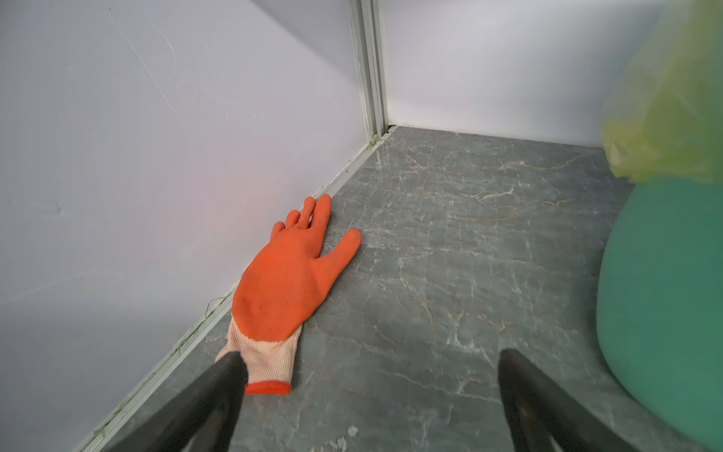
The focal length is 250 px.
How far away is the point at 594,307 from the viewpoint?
20.4 cm

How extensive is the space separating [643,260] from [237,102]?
1.218ft

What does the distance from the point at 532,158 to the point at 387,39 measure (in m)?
0.29

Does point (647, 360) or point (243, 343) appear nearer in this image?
point (647, 360)

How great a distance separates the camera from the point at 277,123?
0.34 meters

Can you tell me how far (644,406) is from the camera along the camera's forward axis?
6.20 inches

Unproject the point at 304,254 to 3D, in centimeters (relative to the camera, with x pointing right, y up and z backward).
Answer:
(-6.4, -3.1, -26.6)

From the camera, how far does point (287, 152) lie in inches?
14.38

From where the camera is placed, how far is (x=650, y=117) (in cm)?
12.6

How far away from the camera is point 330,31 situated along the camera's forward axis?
0.38 m

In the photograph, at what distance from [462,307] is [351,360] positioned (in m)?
0.10

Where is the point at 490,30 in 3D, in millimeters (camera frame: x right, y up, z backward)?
(173, 249, -353)

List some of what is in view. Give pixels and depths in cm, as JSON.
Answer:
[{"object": "orange glove", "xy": [285, 281], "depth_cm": 24.9}]

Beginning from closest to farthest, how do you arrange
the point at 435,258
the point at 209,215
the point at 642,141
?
the point at 642,141
the point at 435,258
the point at 209,215

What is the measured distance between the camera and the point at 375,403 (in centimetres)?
18.5

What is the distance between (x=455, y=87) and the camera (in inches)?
16.42

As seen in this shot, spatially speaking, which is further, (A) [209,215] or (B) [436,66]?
(B) [436,66]

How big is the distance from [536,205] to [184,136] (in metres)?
0.38
